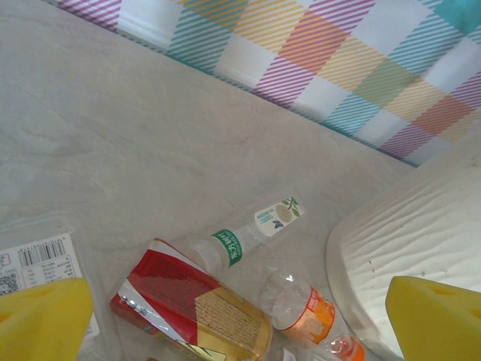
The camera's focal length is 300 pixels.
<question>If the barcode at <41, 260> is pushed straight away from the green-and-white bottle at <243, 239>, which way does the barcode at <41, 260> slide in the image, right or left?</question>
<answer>left</answer>
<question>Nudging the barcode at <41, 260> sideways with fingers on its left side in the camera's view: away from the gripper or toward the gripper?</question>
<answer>toward the gripper</answer>
